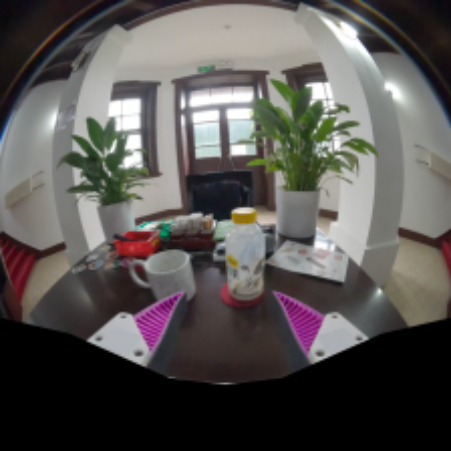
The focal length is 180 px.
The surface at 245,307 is 0 cm above the work surface.
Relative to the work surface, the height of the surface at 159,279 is 7 cm.
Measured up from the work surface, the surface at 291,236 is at 0 cm.
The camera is 25 cm above the work surface.
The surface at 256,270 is 7 cm above the work surface.
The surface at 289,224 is 4 cm above the work surface.
